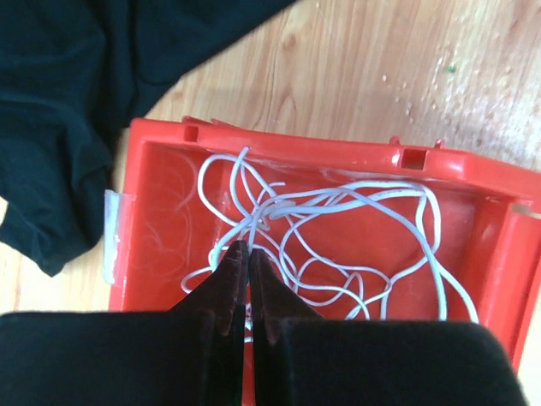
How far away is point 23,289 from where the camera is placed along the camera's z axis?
1.052 feet

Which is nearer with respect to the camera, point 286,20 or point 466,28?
point 466,28

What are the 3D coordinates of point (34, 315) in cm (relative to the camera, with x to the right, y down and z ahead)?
(-2.2, 1.1, 3.3)

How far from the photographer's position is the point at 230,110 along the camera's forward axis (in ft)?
0.771

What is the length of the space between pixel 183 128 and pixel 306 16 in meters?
0.111

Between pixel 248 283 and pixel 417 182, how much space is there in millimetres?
76

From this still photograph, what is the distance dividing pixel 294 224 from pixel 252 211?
2.8 cm

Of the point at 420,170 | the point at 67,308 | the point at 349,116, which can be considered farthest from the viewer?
the point at 67,308

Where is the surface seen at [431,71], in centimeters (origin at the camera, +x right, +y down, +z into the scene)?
(8.2, -6.7, 19.2)

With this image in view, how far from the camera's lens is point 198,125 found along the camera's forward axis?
0.154 metres

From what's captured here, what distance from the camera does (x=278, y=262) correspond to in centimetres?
20.9

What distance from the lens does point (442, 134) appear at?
7.55 inches

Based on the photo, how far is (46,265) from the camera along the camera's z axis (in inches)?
9.83

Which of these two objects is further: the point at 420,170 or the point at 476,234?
the point at 476,234

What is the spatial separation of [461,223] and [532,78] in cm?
7.4

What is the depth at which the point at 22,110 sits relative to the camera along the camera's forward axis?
208 mm

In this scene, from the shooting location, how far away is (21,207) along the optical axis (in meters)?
0.227

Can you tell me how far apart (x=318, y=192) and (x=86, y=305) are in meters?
0.219

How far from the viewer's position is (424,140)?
195 mm

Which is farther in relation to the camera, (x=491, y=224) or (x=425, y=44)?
(x=425, y=44)

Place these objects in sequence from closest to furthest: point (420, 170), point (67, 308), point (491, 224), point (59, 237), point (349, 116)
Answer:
point (420, 170) < point (491, 224) < point (349, 116) < point (59, 237) < point (67, 308)

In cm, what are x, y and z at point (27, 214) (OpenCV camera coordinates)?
(-15.7, 0.7, 22.8)

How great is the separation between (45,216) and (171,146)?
0.121 m
